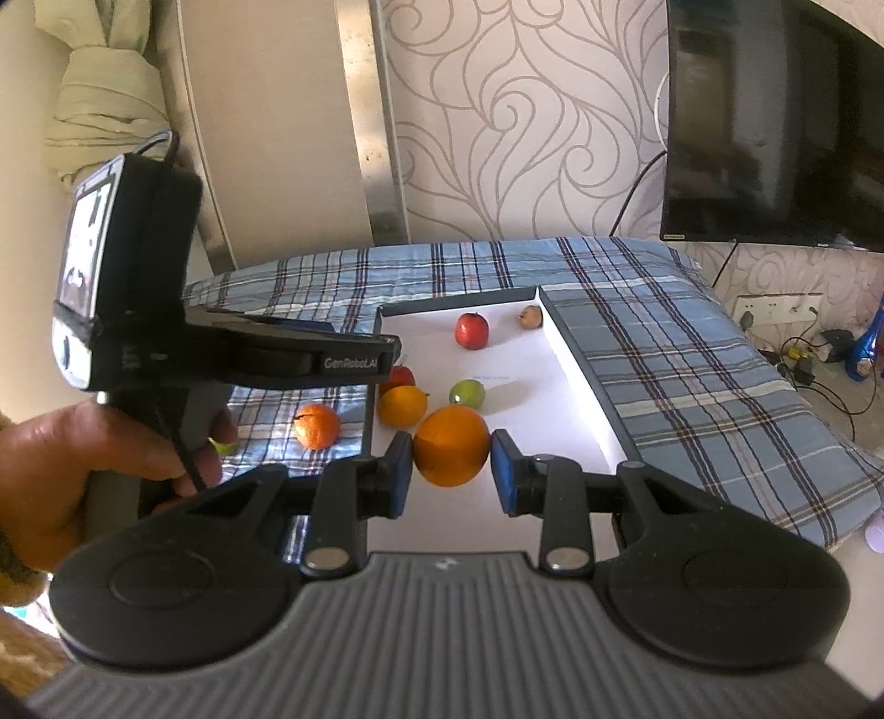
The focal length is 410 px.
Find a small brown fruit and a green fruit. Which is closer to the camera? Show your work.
Small brown fruit: at (532, 318), depth ≈ 41.7 cm
Green fruit: at (468, 392), depth ≈ 31.9 cm
Comparison: 31.9 < 41.7
Closer to the camera: green fruit
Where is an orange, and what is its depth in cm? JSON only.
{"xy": [317, 425], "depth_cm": 31.0}
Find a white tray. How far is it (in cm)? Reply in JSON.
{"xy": [538, 392], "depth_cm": 34.6}
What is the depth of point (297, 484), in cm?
8.2
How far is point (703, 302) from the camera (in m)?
0.441
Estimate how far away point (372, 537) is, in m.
0.243
